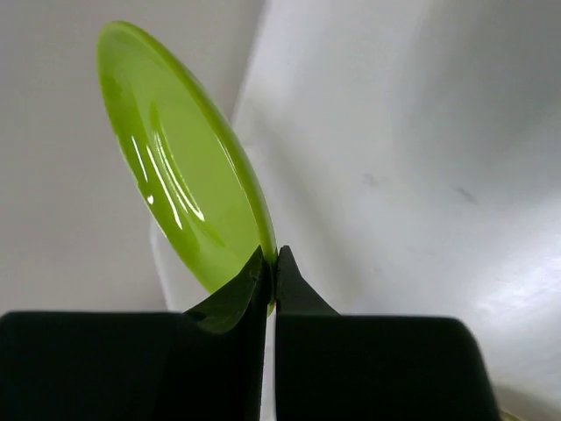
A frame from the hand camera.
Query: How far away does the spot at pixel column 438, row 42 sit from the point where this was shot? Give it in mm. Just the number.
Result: 251
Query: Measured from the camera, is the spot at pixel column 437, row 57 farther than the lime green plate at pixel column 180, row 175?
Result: Yes
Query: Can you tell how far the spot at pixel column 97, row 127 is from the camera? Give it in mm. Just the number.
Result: 520
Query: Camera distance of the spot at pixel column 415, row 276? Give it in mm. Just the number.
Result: 295
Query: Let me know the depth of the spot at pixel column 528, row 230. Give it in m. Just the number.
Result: 0.215
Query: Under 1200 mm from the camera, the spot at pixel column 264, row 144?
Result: Yes
